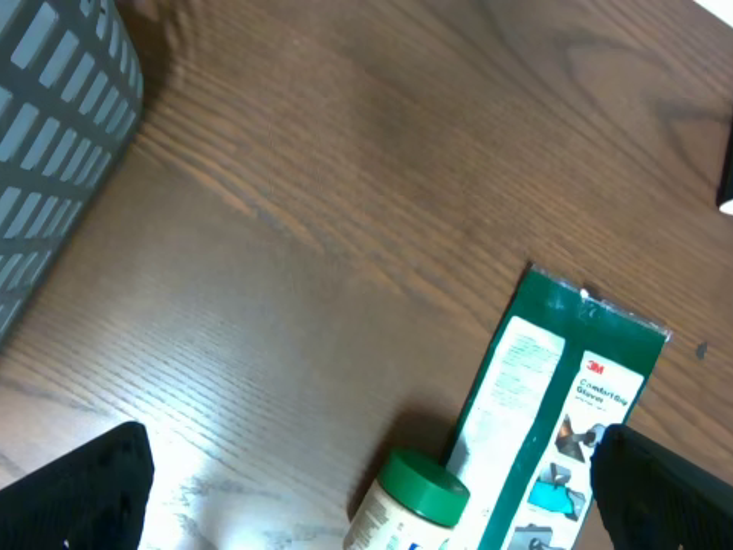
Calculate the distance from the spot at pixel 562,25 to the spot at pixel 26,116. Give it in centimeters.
Estimated: 39.9 centimeters.
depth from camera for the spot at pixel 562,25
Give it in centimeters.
It's about 41.6 centimeters away.
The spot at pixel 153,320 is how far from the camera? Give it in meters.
About 0.371 meters.
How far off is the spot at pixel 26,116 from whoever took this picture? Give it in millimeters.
210 millimeters.
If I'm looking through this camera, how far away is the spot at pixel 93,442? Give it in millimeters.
The depth is 83 millimeters.
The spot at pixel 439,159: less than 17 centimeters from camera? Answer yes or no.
no
